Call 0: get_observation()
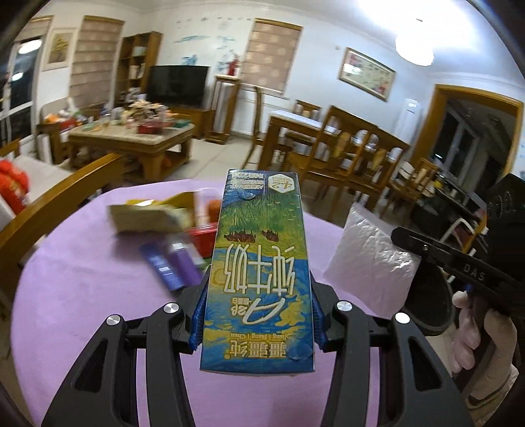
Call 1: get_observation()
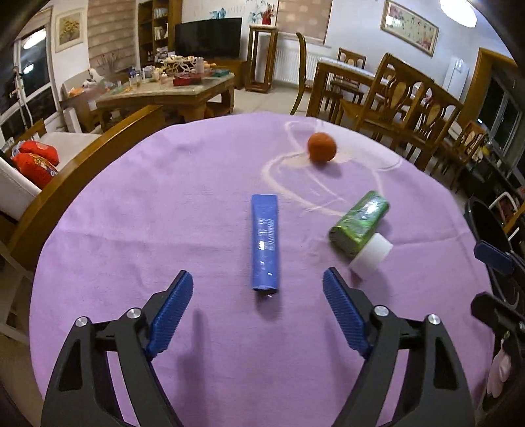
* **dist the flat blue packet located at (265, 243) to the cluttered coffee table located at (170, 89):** 1.655 m
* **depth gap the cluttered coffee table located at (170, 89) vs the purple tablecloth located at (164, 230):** 1.081 m
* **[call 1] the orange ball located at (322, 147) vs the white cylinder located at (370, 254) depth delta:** 0.084 m
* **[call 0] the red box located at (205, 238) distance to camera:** 0.241 m
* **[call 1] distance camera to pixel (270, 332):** 0.113 m
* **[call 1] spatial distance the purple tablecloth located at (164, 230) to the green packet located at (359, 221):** 0.158 m
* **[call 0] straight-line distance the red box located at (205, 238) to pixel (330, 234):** 0.242 m
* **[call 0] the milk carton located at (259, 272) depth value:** 0.080 m
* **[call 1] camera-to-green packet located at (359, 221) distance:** 0.152 m
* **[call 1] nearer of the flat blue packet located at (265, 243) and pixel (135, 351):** pixel (135, 351)
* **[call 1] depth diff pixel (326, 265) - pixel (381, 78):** -0.714 m
